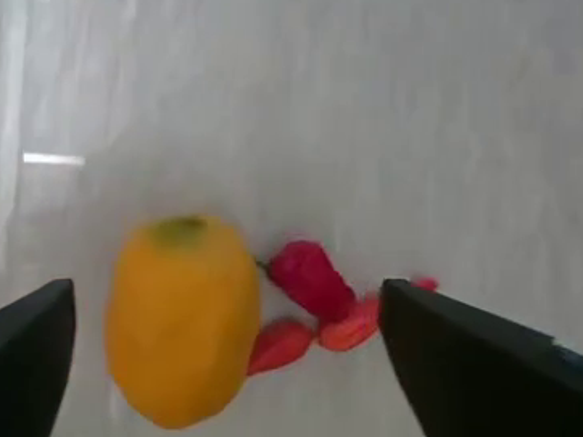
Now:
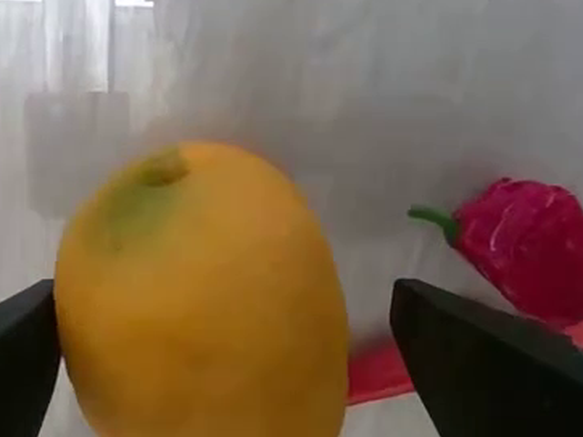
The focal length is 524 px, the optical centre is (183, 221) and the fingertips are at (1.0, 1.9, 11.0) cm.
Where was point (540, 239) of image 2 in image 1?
[310, 267]
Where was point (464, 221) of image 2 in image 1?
[275, 263]
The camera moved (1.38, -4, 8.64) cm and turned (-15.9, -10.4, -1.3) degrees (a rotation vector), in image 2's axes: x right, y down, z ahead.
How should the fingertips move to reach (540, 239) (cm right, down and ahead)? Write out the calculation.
Match in image 1: (310, 267)
Lens distortion: small
Without the rotation = (310, 267) rotated by (15.9, 10.4, 1.3) degrees = (420, 122)
Shift in x = 420 - 540 = -120 px
Pixels from centre = 420 - 183 = 237 px
Depth = (focal length * move right - pixels from centre * move ahead) / shift = (524 * 1.38 - 237 * 8.64) / (-120) = (723.12 - 2047.68) / (-120) = -1324.56 / (-120) = 11.0 cm
Right of the camera = (x - centre x) * depth / focal length = (540 - 183) * 11.0 / 524 = 7.5 cm
Down from the camera = (y - centre y) * depth / focal length = (239 - 221) * 11.0 / 524 = 0.4 cm
Offset = (right, down, depth) - fingertips = (7.5, 0.4, 11.0) - (1.0, 1.9, 11.0) = (6.5, -1.5, 0.0) cm
Between the fingers? no
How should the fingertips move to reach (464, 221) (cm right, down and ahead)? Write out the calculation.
Match in image 1: (275, 263)
Lens distortion: small
Without the rotation = (275, 263) rotated by (15.9, 10.4, 1.3) degrees = (381, 118)
Shift in y = 118 - 221 = -103 px
Pixels from centre = 118 - 221 = -103 px
Depth = (focal length * move down - pixels from centre * move ahead) / shift = (524 * (-4) - (-103) * 8.64) / (-103) = (-2096 - (-889.92)) / (-103) = -1206.08 / (-103) = 11.7 cm
Right of the camera = (x - centre x) * depth / focal length = (464 - 183) * 11.7 / 524 = 6.3 cm
Down from the camera = (y - centre y) * depth / focal length = (221 - 221) * 11.7 / 524 = 0.0 cm
Offset = (right, down, depth) - fingertips = (6.3, 0.0, 11.7) - (1.0, 1.9, 11.0) = (5.3, -1.9, 0.7) cm
Between the fingers? no
